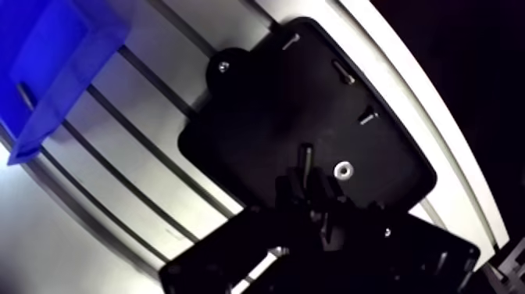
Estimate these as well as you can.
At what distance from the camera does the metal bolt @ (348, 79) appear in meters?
0.221 metres
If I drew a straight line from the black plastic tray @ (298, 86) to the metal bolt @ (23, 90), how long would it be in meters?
0.273 metres
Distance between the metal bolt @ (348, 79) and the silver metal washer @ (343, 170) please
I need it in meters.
0.082 metres
